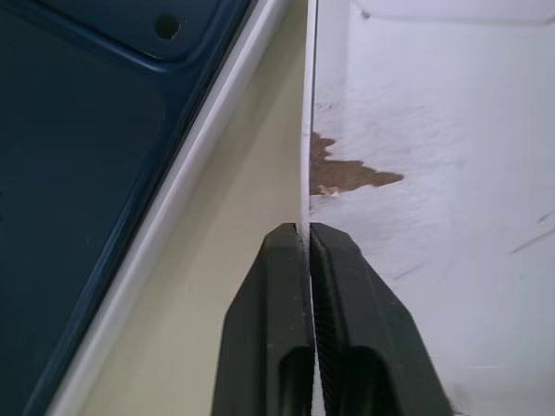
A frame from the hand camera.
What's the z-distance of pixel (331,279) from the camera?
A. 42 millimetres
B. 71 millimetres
B.
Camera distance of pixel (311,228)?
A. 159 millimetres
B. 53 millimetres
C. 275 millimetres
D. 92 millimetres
D.
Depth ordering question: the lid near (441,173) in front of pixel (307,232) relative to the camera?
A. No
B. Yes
A.
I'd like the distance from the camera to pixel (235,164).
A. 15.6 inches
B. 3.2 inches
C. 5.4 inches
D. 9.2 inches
C.
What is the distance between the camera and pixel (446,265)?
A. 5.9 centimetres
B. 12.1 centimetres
B.
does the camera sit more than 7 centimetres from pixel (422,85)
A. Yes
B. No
A.
